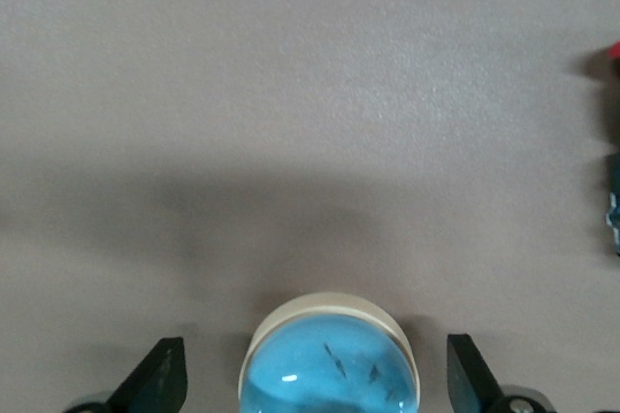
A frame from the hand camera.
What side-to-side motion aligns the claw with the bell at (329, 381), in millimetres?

6 mm right

